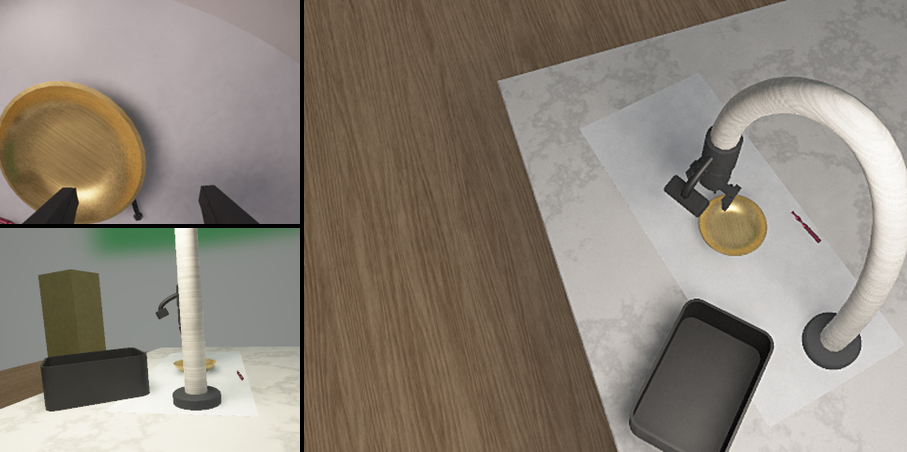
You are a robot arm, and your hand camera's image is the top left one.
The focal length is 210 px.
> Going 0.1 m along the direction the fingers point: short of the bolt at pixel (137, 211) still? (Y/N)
N
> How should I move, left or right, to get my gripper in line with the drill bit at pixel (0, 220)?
left
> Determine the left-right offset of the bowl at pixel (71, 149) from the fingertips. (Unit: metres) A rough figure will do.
0.05 m left
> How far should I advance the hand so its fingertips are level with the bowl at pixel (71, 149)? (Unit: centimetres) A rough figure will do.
about 6 cm
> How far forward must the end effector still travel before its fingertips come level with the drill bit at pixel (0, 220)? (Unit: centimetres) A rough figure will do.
about 6 cm
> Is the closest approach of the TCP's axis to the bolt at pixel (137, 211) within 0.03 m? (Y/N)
N
